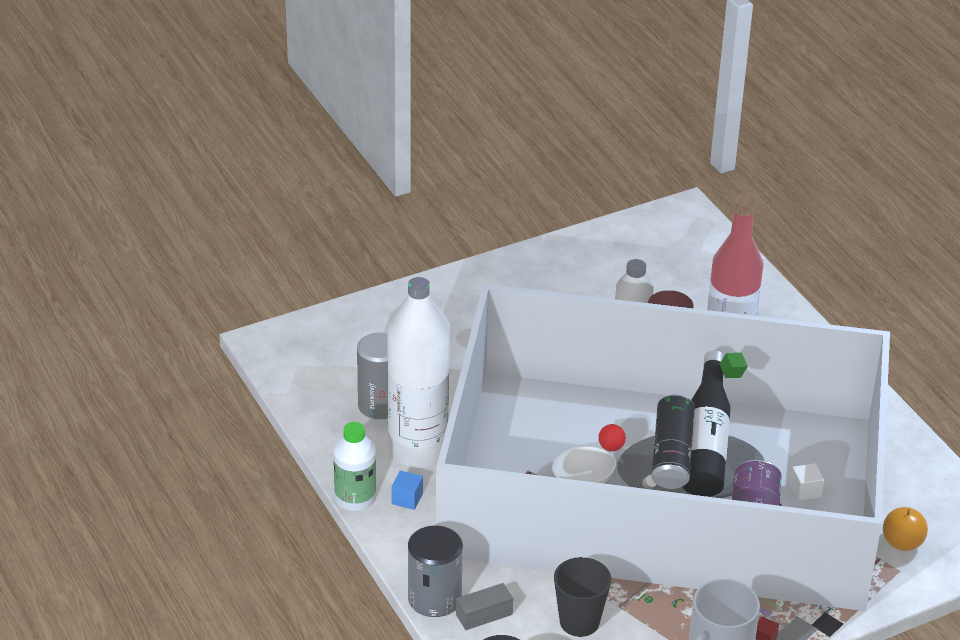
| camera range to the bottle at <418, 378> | 10.9 feet |
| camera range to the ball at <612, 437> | 11.1 feet |
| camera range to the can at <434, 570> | 10.3 feet |
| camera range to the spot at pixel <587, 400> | 11.6 feet |
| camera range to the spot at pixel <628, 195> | 16.7 feet |
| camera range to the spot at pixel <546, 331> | 11.5 feet |
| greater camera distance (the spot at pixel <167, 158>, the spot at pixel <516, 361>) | the spot at pixel <167, 158> |
